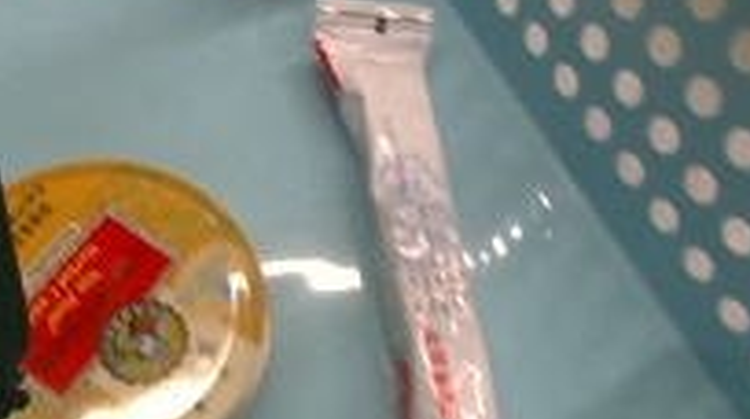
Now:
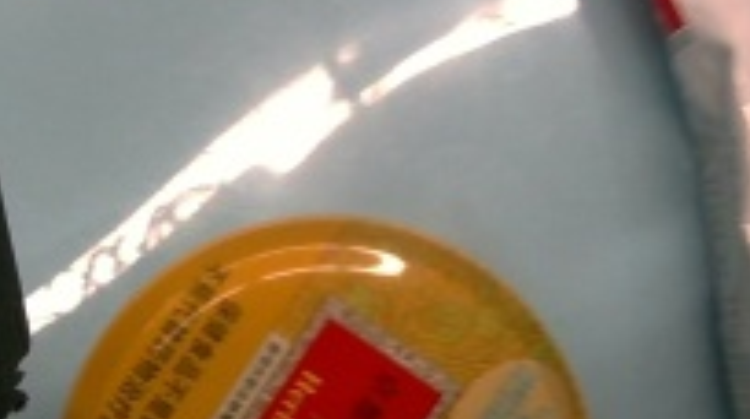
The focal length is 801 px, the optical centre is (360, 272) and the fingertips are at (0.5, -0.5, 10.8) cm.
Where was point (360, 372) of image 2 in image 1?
[124, 246]
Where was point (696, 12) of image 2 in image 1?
[347, 80]
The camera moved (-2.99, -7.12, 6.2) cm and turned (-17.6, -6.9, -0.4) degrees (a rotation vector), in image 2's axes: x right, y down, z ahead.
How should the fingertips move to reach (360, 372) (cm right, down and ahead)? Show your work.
Match in image 1: (124, 246)
Lens distortion: small
With the camera's turn undone = (124, 246) rotated by (17.6, 6.9, 0.4) degrees = (217, -8)
Parallax in y = -8 - 372 = -380 px
Pixels from centre = -8 - 272 = -280 px
Depth = (focal length * move down - pixels from centre * move ahead) / parallax = (801 * (-7.12) - (-280) * 6.2) / (-380) = (-5703.12 - (-1736)) / (-380) = -3967.12 / (-380) = 10.4 cm
Right of the camera = (x - centre x) * depth / focal length = (360 - 360) * 10.4 / 801 = 0.0 cm
Down from the camera = (y - centre y) * depth / focal length = (372 - 272) * 10.4 / 801 = 1.3 cm
Offset = (right, down, depth) - fingertips = (0.0, 1.3, 10.4) - (0.5, -0.5, 10.8) = (-0.5, 1.8, -0.4) cm
Would closing now pinch that exact spot? maybe
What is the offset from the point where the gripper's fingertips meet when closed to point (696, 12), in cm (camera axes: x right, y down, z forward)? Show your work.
Match in image 1: (347, 80)
Lens distortion: small
With the camera's turn undone = (347, 80) rotated by (17.6, 6.9, 0.4) degrees = (452, -213)
Parallax in x = 452 - 696 = -244 px
Pixels from centre = 452 - 360 = 92 px
Depth = (focal length * move right - pixels from centre * move ahead) / parallax = (801 * (-2.99) - 92 * 6.2) / (-244) = (-2394.99 - 570.4) / (-244) = -2965.39 / (-244) = 12.2 cm
Right of the camera = (x - centre x) * depth / focal length = (696 - 360) * 12.2 / 801 = 5.1 cm
Down from the camera = (y - centre y) * depth / focal length = (12 - 272) * 12.2 / 801 = -4.0 cm
Offset = (right, down, depth) - fingertips = (5.1, -4.0, 12.2) - (0.5, -0.5, 10.8) = (4.6, -3.5, 1.4) cm
Would closing now pinch that exact spot? no
